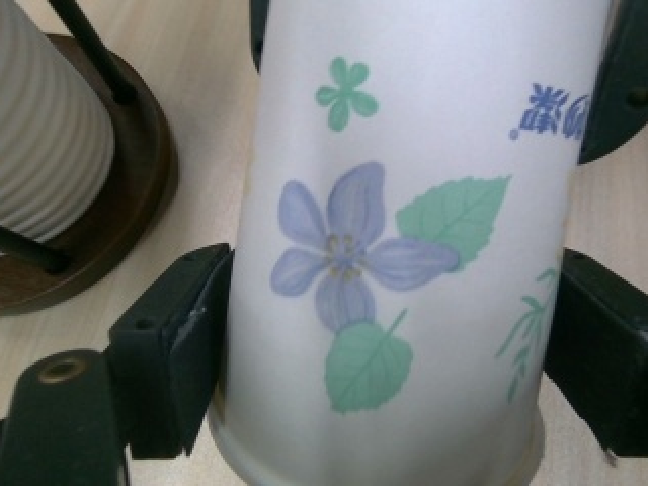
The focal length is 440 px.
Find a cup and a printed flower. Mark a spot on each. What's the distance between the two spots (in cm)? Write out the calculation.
Cup: pixel (424, 100), depth ≈ 4.9 cm
Printed flower: pixel (403, 262), depth ≈ 5.3 cm
Difference in the image plane ≈ 1.8 cm
Depth difference = 5.3 - 4.9 = 0.4 cm
Total distance = √(difference in the image plane² + depth difference²) = √(1.8² + 0.4²) = 1.8 cm
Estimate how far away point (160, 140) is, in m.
0.15
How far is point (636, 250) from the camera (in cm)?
15.4
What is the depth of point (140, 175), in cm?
15.0
